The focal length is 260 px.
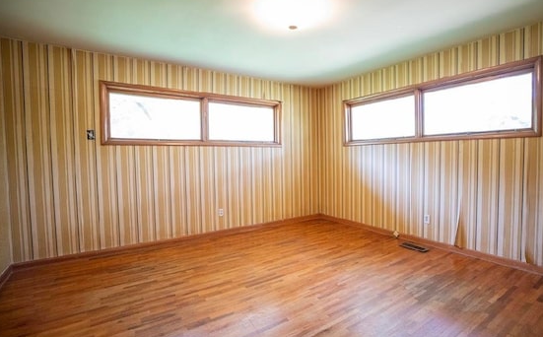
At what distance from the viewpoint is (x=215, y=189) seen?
424 cm

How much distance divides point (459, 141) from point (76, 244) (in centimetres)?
487

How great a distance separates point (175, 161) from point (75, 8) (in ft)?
6.68

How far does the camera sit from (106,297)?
2.41 meters

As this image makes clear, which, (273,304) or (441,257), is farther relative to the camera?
(441,257)

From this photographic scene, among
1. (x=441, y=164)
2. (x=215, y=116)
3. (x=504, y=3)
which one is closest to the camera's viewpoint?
(x=504, y=3)

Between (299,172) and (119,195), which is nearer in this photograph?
(119,195)

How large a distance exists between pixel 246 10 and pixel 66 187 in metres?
2.94

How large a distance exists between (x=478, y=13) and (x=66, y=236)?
5.02 m

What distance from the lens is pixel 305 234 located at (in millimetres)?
4193

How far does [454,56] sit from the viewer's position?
3119 millimetres

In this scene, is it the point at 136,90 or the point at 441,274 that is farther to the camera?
the point at 136,90

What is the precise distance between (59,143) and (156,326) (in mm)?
2573

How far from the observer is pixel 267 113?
15.8 feet

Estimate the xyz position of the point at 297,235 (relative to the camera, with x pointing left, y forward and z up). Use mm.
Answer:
(-416, 4107, -1050)

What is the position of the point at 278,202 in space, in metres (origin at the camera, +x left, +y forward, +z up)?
(-0.15, 4.85, -0.62)

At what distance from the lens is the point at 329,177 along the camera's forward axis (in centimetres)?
510

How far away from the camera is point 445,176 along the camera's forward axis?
3.28 metres

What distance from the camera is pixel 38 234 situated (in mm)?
3205

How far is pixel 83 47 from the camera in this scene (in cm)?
326

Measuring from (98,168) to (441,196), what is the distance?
4.43 metres

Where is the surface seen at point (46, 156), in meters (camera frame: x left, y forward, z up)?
(2.60, 3.23, 0.15)

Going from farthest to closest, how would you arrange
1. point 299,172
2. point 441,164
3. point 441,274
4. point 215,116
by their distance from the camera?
point 299,172 → point 215,116 → point 441,164 → point 441,274
